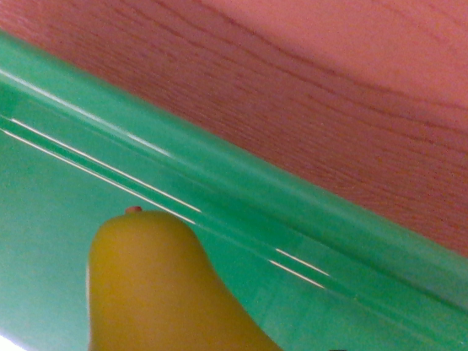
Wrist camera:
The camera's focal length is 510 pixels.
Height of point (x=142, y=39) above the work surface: 0.0 cm
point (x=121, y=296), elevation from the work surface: 14.1 cm
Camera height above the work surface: 26.6 cm
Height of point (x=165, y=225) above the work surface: 12.0 cm
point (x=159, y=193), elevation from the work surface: 0.0 cm
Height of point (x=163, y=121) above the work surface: 13.0 cm
